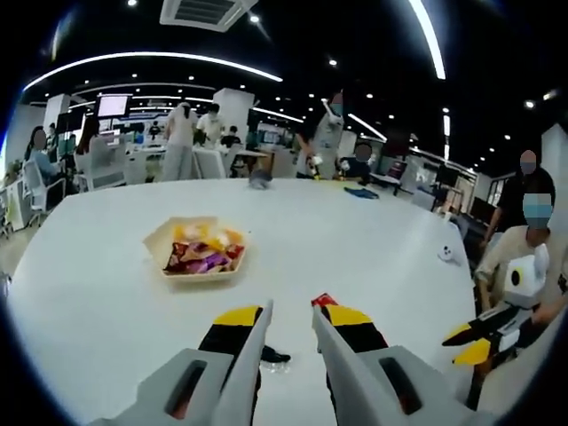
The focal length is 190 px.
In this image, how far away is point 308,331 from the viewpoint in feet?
0.745

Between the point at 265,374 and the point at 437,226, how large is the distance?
3.990 feet

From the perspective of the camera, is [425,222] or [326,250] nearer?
[326,250]

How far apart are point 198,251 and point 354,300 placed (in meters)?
0.289

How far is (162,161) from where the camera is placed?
1792mm

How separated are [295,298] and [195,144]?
9.874 ft

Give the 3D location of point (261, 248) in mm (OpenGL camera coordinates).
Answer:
(-59, -65, -405)

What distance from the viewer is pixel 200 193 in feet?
2.187

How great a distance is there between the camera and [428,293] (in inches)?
12.83

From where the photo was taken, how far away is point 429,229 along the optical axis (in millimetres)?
816

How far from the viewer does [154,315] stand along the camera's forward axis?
7.25 inches

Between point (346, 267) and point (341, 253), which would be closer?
point (346, 267)

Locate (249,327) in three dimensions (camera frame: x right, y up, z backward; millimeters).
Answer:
(-19, -52, -79)

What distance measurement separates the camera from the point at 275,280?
31.9cm

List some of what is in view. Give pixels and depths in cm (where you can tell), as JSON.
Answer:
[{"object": "white desk", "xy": [106, 294]}, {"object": "red snack bar", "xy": [322, 300], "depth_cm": 27.2}, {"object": "container", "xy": [197, 253], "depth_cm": 29.4}]

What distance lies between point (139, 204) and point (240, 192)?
0.413 meters

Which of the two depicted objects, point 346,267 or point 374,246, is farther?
point 374,246

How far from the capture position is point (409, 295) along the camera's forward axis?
31.9cm
